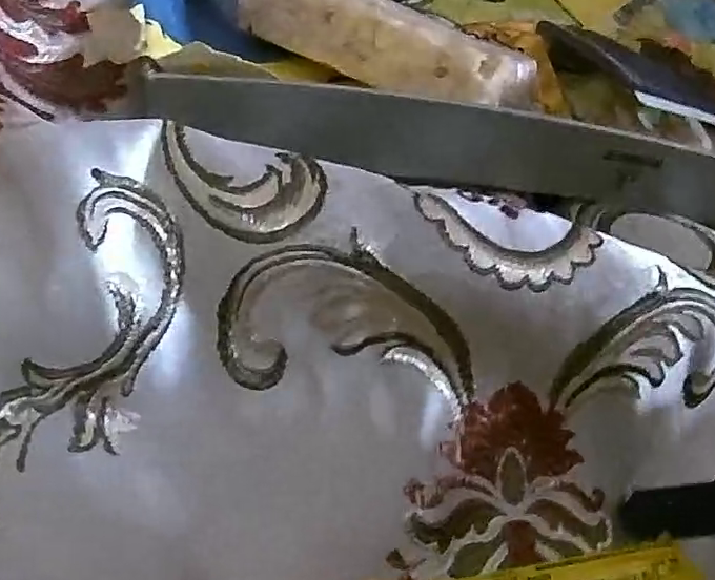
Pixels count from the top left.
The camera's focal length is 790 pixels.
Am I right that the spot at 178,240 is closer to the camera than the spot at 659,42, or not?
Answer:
yep
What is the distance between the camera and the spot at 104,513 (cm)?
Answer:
18.6 cm
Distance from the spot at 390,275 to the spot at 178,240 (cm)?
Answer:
5.7 cm
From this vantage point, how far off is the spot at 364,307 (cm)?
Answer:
20.9 cm
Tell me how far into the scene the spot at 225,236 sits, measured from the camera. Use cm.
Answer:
20.5 cm
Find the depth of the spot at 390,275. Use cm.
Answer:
20.4 cm
